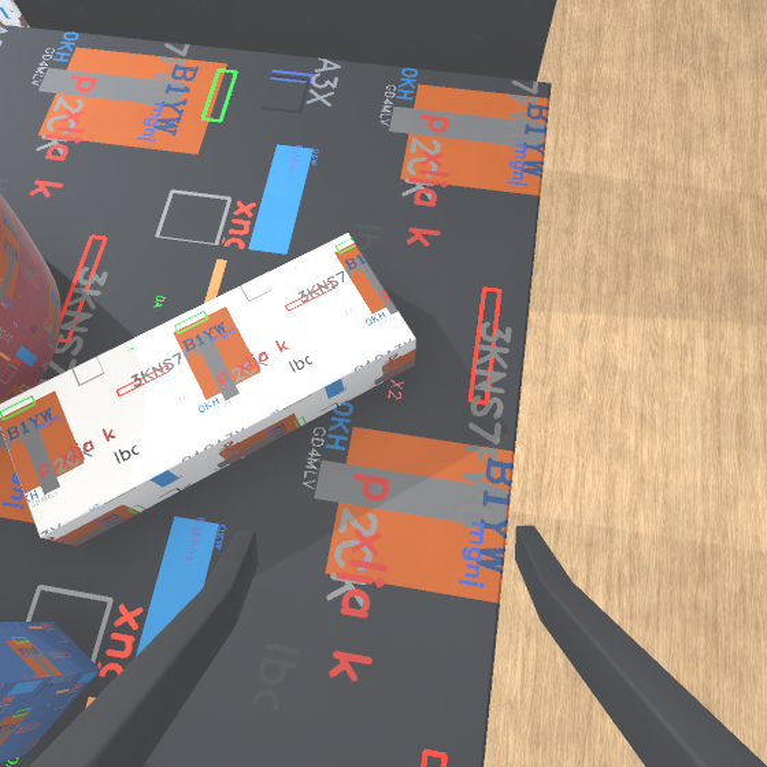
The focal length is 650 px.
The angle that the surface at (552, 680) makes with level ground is 0°.
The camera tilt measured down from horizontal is 69°.
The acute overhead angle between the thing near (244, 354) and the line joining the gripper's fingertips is 28°.
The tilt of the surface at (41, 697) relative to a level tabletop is 90°.
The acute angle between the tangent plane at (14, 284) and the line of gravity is 6°.
